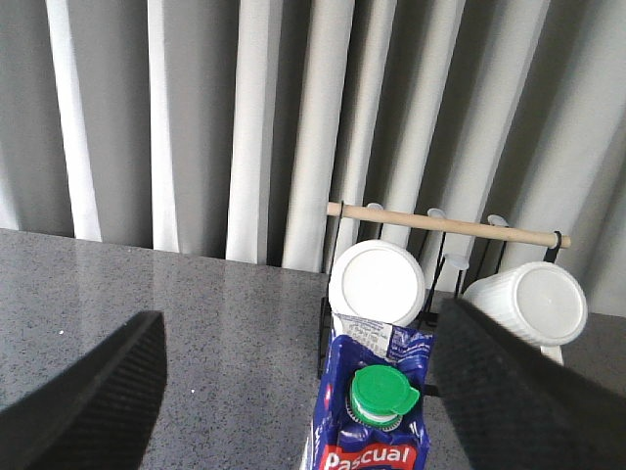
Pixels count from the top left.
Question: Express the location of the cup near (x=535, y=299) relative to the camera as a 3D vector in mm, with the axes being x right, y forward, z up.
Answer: [197, 428, -76]

